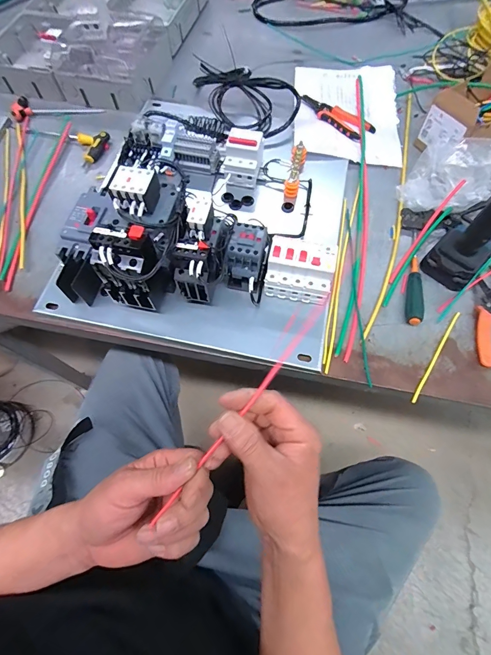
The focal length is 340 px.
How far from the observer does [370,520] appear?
515 millimetres

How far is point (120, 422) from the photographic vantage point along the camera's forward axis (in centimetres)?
55.9

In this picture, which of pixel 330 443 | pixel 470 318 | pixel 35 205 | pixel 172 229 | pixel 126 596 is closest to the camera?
pixel 126 596

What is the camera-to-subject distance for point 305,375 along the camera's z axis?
48.5cm

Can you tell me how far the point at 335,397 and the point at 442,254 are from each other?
616 millimetres

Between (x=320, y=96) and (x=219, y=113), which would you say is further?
(x=320, y=96)

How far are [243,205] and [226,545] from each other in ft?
1.71

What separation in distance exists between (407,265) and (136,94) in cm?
62.7

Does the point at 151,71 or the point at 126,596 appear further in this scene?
the point at 151,71

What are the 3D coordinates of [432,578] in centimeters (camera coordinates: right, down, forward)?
(48.4, 65.1, 87.6)

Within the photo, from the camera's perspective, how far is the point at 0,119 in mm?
660

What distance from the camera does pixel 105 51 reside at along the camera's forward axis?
25.41 inches

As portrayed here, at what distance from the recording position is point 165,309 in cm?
50.1

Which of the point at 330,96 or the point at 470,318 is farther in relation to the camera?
the point at 330,96

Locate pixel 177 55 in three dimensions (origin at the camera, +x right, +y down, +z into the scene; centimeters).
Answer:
(-15.8, -63.6, 78.6)

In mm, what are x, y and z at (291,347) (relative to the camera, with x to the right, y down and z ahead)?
(65, 28, 478)

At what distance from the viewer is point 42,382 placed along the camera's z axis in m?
1.11

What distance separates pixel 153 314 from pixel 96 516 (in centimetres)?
28.1

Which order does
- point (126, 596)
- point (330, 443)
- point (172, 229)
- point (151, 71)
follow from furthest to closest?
point (330, 443) > point (151, 71) > point (172, 229) > point (126, 596)

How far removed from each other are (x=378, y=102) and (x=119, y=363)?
2.496ft

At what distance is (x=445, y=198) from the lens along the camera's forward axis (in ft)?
1.83

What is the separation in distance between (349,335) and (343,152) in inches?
14.54

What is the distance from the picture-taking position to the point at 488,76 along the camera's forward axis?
25.35 inches
